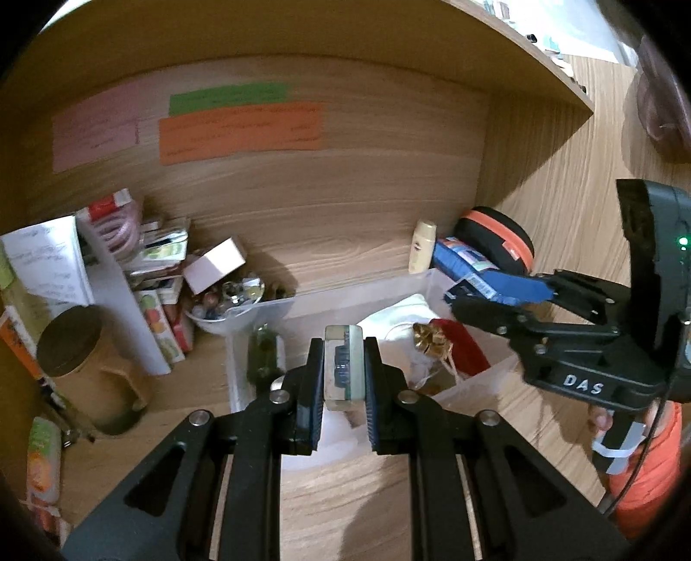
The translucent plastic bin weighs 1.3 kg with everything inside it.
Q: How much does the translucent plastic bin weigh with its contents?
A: 1.3 kg
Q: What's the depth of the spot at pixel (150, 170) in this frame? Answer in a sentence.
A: The range from the camera to the spot at pixel (150, 170) is 243 mm.
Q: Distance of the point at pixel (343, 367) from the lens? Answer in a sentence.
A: The point at pixel (343, 367) lies at roughly 104 mm from the camera.
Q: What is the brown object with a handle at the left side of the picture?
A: A brown mug or pitcher
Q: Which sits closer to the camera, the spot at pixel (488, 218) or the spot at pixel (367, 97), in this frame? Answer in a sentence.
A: Of the spot at pixel (488, 218) and the spot at pixel (367, 97), the one in front from the camera's view is the spot at pixel (367, 97).
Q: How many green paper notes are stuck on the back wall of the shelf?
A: There is one green note on the back wall.
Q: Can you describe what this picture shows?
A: A black gripper holds a small pale block in front of a translucent plastic bin of assorted items on a cluttered wooden shelf, with another black gripper labelled DAS reaching in from the right.
